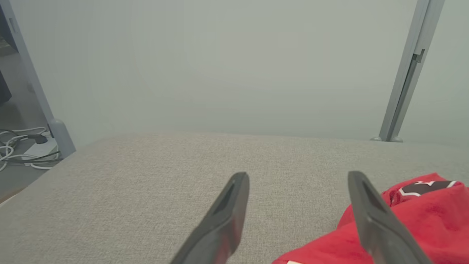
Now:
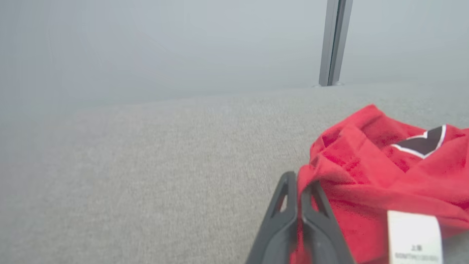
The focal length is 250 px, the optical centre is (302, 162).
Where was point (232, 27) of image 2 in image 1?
[314, 83]
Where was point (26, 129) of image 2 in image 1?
[165, 142]
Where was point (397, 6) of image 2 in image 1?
[461, 79]
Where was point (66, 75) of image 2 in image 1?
[180, 102]
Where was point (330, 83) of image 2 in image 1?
[389, 137]
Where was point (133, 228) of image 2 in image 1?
[251, 228]
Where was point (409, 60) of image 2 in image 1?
[468, 126]
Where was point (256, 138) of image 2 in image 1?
[337, 179]
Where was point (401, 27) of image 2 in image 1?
[463, 97]
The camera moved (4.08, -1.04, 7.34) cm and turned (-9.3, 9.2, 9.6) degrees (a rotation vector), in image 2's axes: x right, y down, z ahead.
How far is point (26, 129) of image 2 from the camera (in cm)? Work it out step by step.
Same point in image 1: (165, 142)
Lens distortion: too large to triangulate
Depth ≈ 28.6 cm
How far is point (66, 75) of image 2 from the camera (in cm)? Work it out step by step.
Same point in image 1: (180, 102)
Lens distortion: too large to triangulate
Depth ≈ 52.9 cm
